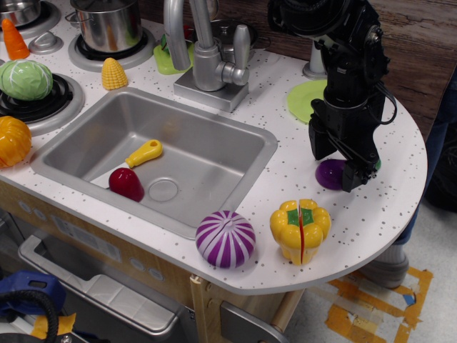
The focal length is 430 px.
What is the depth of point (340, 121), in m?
0.40
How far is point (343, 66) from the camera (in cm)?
36.3
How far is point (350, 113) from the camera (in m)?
0.40
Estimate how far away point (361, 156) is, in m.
0.40
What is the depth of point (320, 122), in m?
0.46
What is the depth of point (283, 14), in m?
0.29
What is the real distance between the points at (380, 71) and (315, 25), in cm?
12.8
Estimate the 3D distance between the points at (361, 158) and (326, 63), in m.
0.10
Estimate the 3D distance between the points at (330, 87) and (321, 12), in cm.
12.2
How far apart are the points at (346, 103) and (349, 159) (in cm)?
6.4
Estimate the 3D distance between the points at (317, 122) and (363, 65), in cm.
10.4
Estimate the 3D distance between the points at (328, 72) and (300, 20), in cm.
10.6
